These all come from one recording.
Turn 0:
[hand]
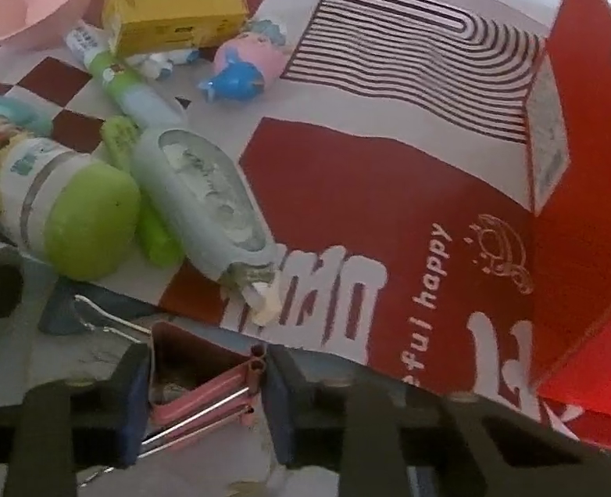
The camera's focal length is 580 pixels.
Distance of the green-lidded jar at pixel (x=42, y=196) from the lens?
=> approx. 7.4in
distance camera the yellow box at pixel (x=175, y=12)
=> approx. 10.7in
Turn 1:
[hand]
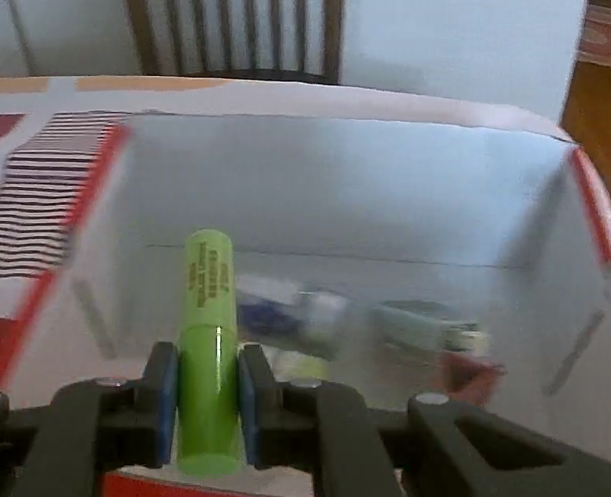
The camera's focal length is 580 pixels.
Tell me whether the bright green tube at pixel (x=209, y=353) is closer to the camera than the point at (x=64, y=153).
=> yes
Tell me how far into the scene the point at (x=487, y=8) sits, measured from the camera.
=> approx. 43.4in
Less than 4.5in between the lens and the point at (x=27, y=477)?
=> yes
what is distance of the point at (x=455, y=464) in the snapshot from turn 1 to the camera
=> approx. 2.9in
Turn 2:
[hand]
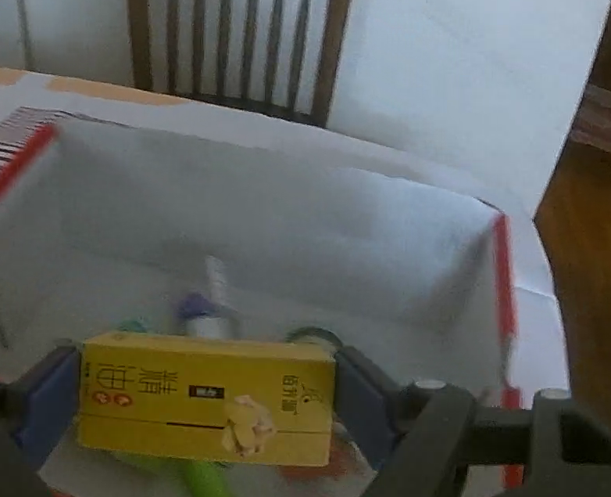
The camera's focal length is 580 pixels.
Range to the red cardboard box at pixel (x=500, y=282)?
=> approx. 11.0in
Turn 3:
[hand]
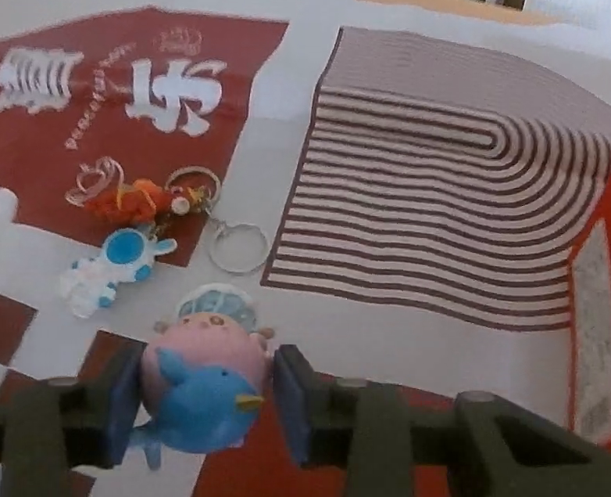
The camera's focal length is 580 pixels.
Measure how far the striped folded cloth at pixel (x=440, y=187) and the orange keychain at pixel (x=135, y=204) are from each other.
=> approx. 6.1in
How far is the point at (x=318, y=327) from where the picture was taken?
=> approx. 10.0in
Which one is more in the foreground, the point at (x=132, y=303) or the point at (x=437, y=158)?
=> the point at (x=132, y=303)
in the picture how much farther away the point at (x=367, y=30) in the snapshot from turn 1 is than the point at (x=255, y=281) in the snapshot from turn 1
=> approx. 32.8in
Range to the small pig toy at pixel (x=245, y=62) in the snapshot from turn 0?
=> approx. 11.1in
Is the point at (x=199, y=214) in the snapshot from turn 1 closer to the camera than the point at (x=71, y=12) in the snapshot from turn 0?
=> no
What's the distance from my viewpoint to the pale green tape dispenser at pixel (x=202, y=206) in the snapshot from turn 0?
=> approx. 8.6in
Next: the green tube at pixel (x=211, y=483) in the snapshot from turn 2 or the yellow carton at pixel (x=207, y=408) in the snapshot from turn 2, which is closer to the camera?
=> the yellow carton
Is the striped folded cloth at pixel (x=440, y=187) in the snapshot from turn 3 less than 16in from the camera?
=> yes
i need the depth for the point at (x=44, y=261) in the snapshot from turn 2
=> approx. 13.7in
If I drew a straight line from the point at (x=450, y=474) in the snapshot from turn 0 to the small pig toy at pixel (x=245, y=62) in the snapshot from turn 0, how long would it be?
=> approx. 9.6in
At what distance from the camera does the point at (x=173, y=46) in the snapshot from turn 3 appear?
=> approx. 14.3in
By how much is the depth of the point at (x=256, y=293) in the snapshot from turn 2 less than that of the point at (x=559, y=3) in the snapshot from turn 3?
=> 24.2in
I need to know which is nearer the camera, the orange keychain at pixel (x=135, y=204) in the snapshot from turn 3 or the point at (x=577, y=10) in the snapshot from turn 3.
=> the orange keychain at pixel (x=135, y=204) in the snapshot from turn 3
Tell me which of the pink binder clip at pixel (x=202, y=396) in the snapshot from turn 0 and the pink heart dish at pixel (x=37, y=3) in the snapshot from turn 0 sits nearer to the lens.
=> the pink binder clip
